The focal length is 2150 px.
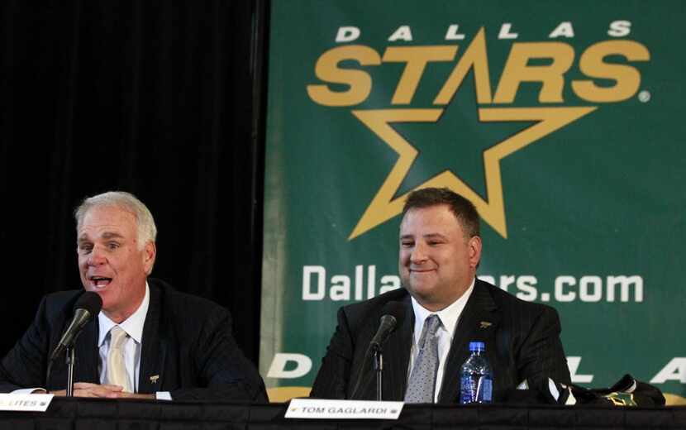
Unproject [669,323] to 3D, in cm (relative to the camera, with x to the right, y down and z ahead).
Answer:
(142, 47, 937)

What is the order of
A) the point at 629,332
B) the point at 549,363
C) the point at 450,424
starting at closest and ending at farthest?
the point at 450,424
the point at 549,363
the point at 629,332

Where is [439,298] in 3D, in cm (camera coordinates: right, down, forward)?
(34, 30, 757)

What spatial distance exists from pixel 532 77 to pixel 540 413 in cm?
503

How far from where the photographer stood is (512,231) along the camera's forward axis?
966cm

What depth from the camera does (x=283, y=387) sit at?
9773mm

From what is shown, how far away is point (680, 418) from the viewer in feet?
15.6

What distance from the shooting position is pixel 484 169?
31.9ft

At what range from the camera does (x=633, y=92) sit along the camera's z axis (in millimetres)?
9562

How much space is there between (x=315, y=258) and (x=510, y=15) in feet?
4.69

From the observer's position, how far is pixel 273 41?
10.1 metres

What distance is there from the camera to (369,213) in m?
9.86

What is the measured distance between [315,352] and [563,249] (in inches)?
48.5

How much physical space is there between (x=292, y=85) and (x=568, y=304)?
1.67 metres

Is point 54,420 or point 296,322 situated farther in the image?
point 296,322

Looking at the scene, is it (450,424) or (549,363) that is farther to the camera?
(549,363)

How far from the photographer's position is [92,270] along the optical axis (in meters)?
7.70

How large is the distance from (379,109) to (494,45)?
0.60 meters

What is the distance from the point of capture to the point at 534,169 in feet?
31.7

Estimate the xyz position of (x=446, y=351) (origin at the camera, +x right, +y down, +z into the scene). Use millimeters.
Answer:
(358, 472, 7402)

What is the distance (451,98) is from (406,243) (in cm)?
226

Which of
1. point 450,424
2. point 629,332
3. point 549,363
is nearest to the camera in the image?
point 450,424
